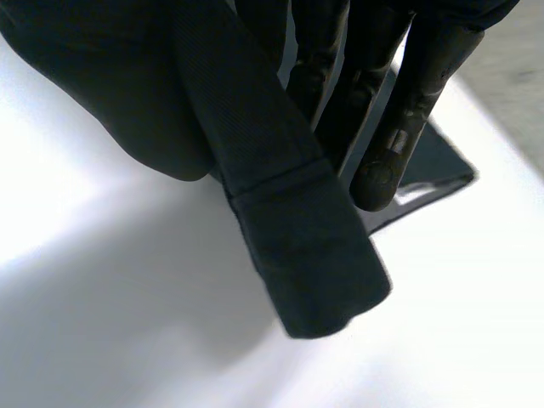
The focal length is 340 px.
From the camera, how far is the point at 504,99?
558 millimetres

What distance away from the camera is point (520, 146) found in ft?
1.859

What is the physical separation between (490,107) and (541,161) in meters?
0.123

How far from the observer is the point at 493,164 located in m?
0.510

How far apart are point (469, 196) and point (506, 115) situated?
229 millimetres

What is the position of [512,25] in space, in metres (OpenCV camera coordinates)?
(0.381, -0.276, 0.520)

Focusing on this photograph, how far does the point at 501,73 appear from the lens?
1.804 ft

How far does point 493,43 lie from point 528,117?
13.4cm

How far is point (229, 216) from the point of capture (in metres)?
0.326

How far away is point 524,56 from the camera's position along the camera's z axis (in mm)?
523

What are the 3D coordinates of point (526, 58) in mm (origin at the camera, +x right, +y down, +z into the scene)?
(405, -225, 522)

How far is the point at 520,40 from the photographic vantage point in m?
0.519

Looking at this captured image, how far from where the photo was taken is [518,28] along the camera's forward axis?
516 mm

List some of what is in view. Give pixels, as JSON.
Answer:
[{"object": "shorts", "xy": [297, 256]}]
